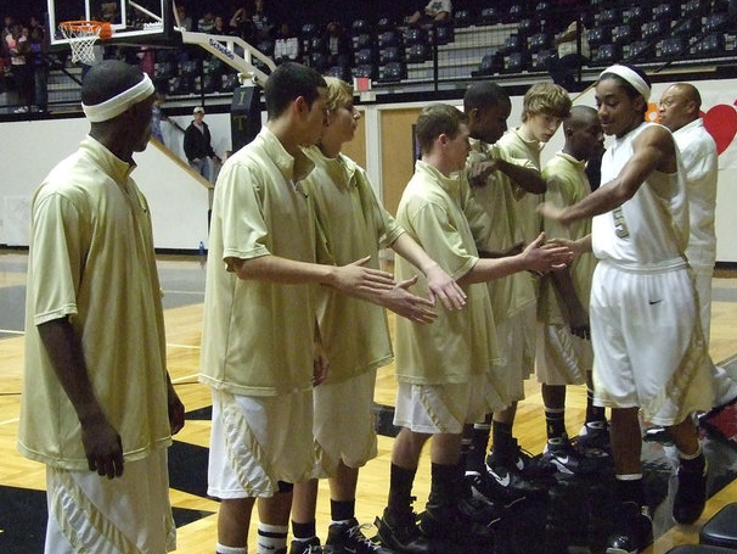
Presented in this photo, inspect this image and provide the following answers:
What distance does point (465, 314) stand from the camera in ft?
14.2

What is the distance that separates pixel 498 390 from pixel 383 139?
1137cm

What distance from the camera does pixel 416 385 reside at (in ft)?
14.0

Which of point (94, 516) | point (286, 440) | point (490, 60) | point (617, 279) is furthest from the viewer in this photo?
point (490, 60)

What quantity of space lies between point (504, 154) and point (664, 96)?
147 centimetres

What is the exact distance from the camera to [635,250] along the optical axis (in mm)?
4317

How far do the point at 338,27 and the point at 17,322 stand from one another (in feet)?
29.4

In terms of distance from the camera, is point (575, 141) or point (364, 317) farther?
point (575, 141)

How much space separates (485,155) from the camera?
4715 millimetres

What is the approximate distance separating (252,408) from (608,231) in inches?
70.2

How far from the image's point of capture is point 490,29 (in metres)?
17.1

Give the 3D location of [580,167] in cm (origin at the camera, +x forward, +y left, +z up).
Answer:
(547, -107, 55)

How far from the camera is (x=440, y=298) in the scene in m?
3.75

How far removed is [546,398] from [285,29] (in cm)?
1460

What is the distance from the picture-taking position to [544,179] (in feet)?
17.2

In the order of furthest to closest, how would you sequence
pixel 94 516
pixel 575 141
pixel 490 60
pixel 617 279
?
pixel 490 60 → pixel 575 141 → pixel 617 279 → pixel 94 516

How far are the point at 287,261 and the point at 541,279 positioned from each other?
8.04 ft

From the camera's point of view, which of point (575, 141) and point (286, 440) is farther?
point (575, 141)

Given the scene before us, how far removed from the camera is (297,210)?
11.6ft

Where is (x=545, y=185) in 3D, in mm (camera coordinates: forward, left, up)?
(5128, -834, 430)

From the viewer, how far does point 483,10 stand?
1871 centimetres

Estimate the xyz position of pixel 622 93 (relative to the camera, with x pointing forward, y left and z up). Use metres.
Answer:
(4.27, -0.99, 0.72)

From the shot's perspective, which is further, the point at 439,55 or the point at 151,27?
the point at 439,55
